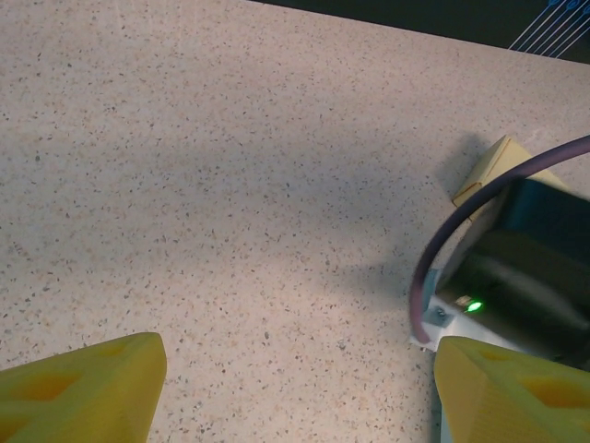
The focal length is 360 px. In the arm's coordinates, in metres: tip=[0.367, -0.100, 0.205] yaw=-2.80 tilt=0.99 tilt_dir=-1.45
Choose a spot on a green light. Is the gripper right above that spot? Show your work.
Green light: pixel (474, 305)
Spot straight below the gripper: (215, 387)
Error right in the picture ≈ 0.093 m
Error up in the picture ≈ 0.029 m
Picture right, in the arm's axes = (cos(yaw), sin(yaw)) = (cos(-2.80), sin(-2.80)) = (-0.942, -0.335)
Picture up, in the arm's axes = (-sin(yaw), cos(yaw)) = (0.335, -0.942)
Move = error right · picture right + error up · picture up = 0.093 · (-0.942, -0.335) + 0.029 · (0.335, -0.942) = (-0.078, -0.058) m
New position = tip + move = (0.367, -0.100) + (-0.078, -0.058) = (0.289, -0.158) m
Length of the move = √((-0.078)² + (-0.058)²) = 0.097 m
Lined up (within 0.02 m)? 0.097 ≥ 0.02, so no
